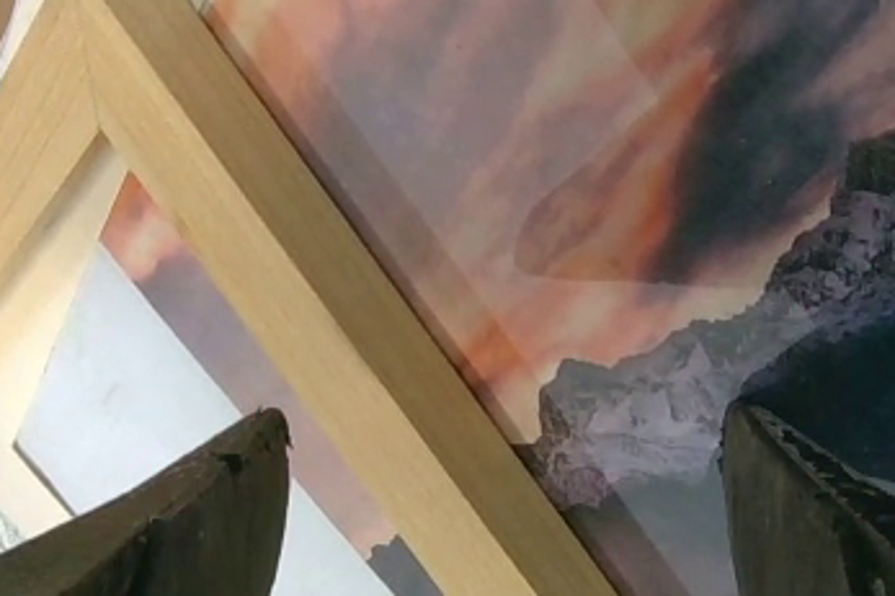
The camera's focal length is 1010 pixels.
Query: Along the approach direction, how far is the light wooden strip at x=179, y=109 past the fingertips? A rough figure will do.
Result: ~47 millimetres
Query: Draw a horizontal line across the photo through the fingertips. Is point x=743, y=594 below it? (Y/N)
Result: Y
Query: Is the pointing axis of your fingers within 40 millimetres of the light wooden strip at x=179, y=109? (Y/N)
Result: N
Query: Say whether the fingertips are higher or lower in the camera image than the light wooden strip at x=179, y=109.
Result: lower
